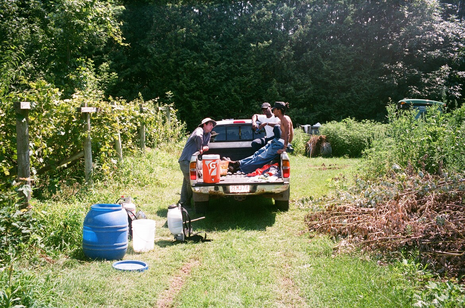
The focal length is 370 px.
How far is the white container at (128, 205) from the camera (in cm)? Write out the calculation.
Opposite edges: (121, 196), (136, 212)
Actual size ≈ 34.2 cm
Size in the image = sqrt((136 - 121)^2 + (212 - 196)^2) = 22 px
Distance from the camera = focal length * actual size / size in the image = 370 * 34.2 / 22 = 575.2 cm
